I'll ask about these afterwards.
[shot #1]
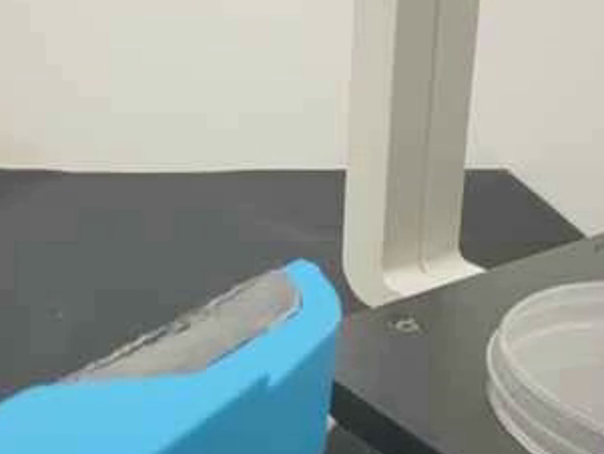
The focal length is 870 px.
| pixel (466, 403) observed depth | 23 centimeters |
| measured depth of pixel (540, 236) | 80 centimeters |
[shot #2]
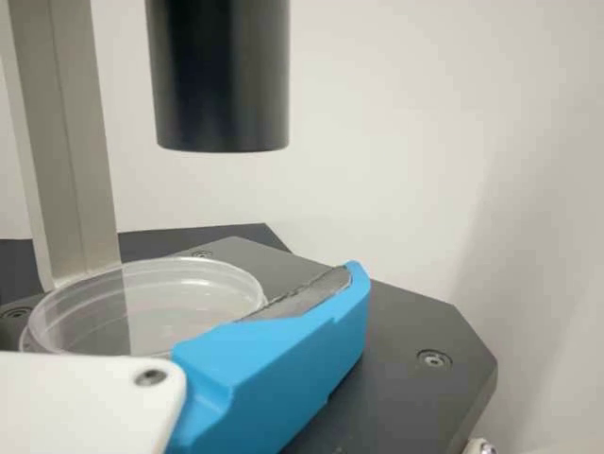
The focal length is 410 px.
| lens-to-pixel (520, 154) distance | 32 centimeters |
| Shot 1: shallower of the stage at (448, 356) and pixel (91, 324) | the stage at (448, 356) |
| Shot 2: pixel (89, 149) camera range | 23 centimeters |
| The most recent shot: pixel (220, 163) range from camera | 69 centimeters |
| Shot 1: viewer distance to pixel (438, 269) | 33 centimeters |
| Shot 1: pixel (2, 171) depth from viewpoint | 92 centimeters |
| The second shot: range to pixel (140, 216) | 77 centimeters |
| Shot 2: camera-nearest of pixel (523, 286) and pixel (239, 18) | pixel (239, 18) |
